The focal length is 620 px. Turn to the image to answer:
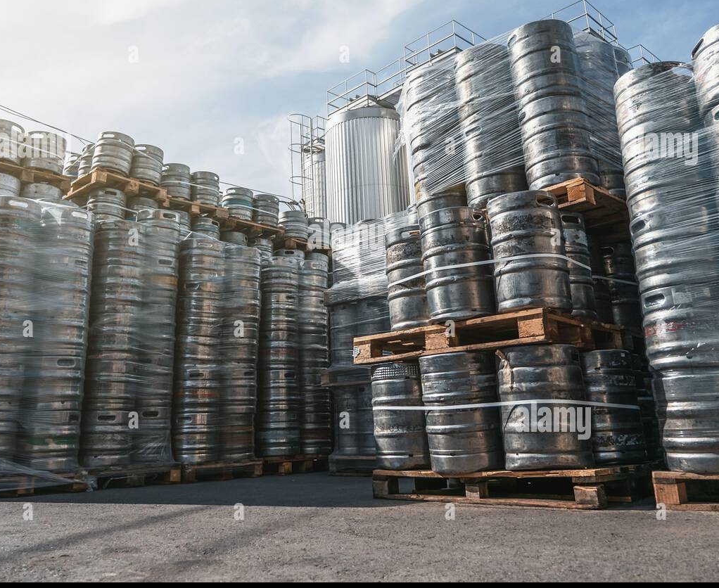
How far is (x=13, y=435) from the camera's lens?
17.7 ft

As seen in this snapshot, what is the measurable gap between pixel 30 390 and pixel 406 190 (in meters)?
9.29

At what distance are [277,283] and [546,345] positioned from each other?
4.34 meters

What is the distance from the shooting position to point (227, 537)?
11.1ft

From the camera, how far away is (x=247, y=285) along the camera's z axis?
24.2ft

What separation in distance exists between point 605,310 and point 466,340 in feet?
4.53

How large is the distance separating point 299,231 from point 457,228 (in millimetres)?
5809

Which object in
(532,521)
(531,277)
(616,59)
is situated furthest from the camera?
(616,59)

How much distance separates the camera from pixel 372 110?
548 inches

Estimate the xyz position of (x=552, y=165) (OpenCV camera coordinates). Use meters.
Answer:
(1.60, -1.07, 5.19)

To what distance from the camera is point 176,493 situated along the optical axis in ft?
18.3

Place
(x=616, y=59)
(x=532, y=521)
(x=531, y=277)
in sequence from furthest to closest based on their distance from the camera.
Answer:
(x=616, y=59)
(x=531, y=277)
(x=532, y=521)

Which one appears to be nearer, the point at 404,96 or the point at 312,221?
the point at 404,96

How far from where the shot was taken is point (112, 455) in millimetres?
6065

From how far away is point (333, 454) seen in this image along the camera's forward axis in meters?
7.19

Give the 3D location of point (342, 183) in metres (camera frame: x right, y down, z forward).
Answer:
(-0.37, -2.45, 13.69)

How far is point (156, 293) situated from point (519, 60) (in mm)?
4297

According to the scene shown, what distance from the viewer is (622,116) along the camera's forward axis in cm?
472

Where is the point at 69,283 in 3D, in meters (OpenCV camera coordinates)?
(-2.73, -0.10, 5.81)

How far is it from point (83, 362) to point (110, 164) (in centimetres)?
300

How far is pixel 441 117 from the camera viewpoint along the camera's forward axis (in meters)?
6.19

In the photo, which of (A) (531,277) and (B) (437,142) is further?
(B) (437,142)

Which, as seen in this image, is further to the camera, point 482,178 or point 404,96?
point 404,96
